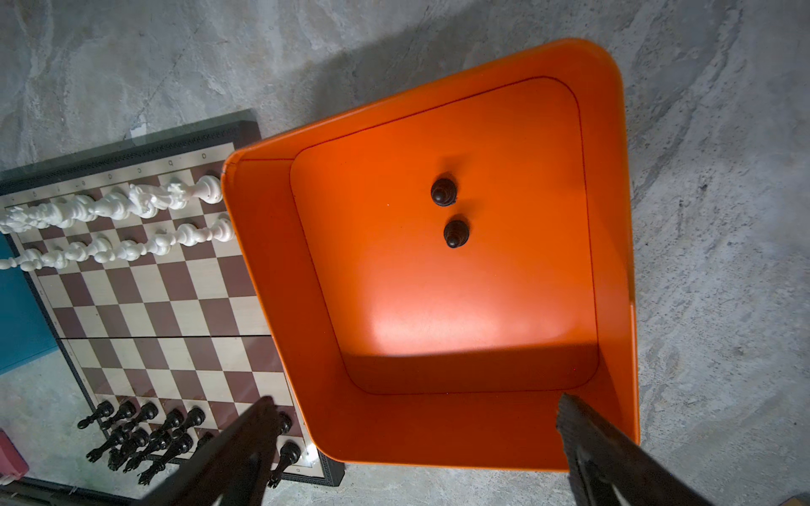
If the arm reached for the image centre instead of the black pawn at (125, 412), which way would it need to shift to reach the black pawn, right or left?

Left.

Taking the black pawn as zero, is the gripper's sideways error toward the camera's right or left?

Right.

